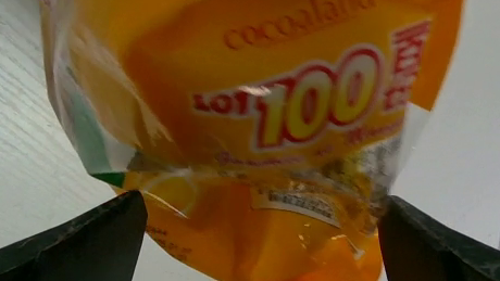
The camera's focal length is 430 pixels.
Tell me how far the end effector's fingertips are from the crinkly orange-yellow snack bag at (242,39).
Answer: 7.6 cm.
